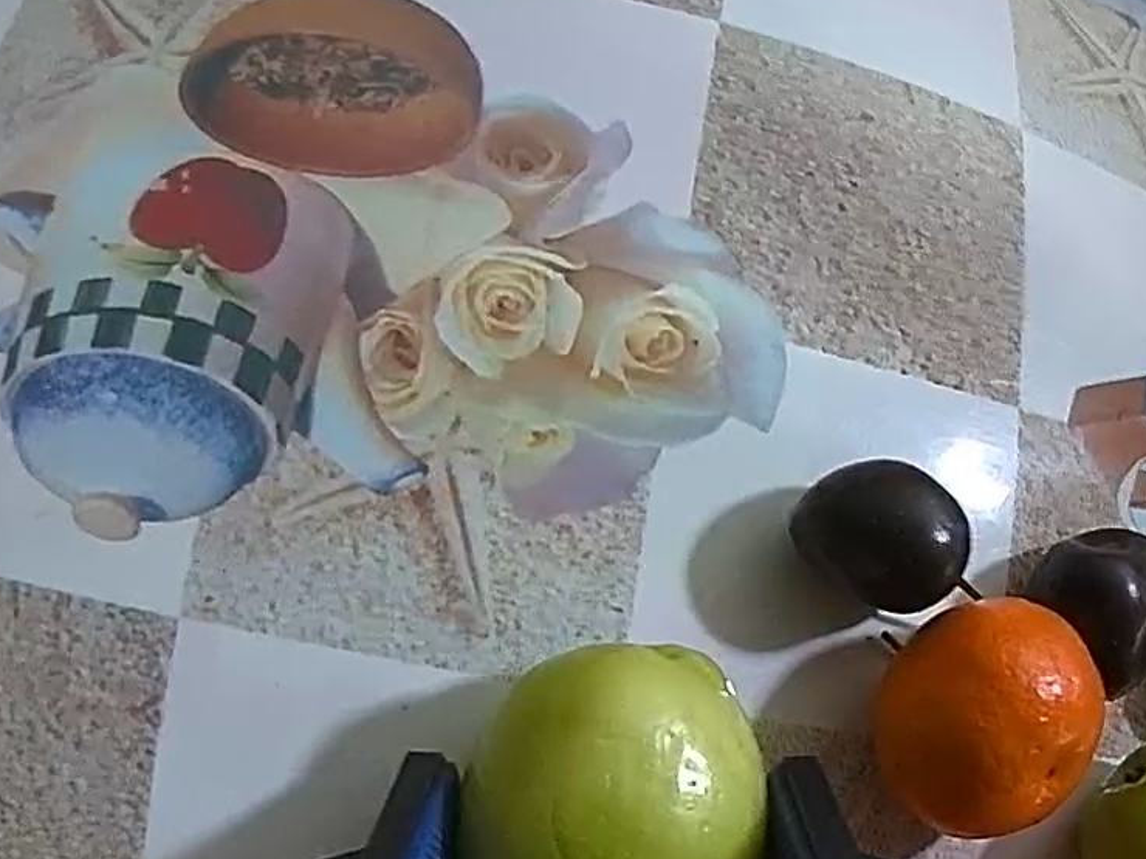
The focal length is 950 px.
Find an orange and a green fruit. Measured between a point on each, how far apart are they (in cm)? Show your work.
Orange: pixel (991, 698), depth: about 11.8 cm
Green fruit: pixel (614, 790), depth: about 9.9 cm
Difference across the image: about 5.1 cm
Depth difference = 11.8 - 9.9 = 1.9 cm
Distance = sqrt(difference across the image^2 + depth difference^2) = sqrt(5.1^2 + 1.9^2) = 5.4 cm
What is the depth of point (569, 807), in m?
0.099
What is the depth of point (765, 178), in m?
0.155
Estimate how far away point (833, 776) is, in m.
0.142
